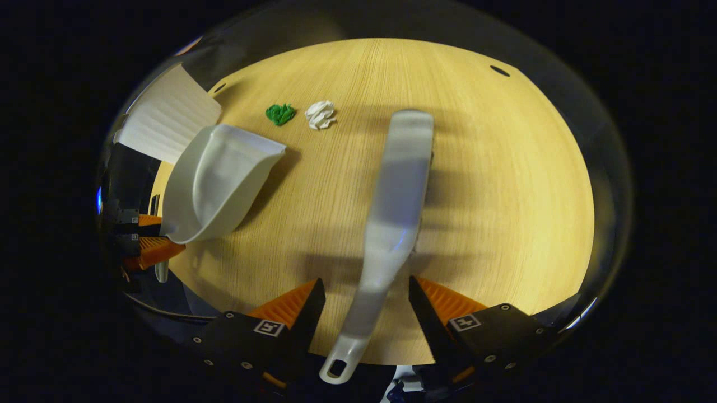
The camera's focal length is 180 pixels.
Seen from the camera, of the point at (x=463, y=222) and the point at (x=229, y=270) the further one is the point at (x=229, y=270).
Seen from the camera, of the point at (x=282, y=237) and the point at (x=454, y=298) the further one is the point at (x=282, y=237).
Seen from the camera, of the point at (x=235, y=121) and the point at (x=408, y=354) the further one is the point at (x=235, y=121).
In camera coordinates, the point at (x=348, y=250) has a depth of 0.17 meters.
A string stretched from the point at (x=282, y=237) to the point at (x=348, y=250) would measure 0.07 meters.
